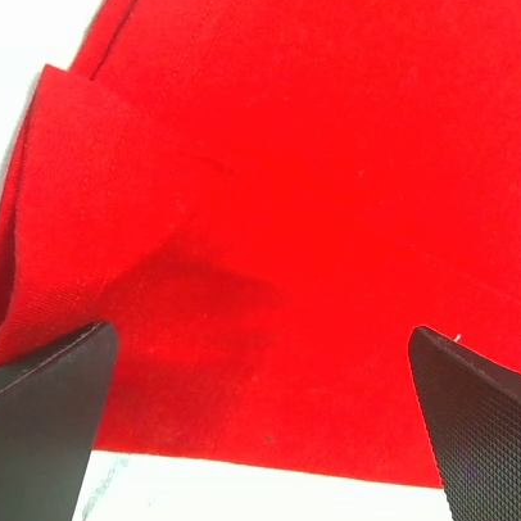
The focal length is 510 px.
How far left or right should I steer the arm to line up with the red cloth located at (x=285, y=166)?
Answer: Right 9 mm.
how far do I still have to push forward to be even with the red cloth
Answer: Around 50 mm.
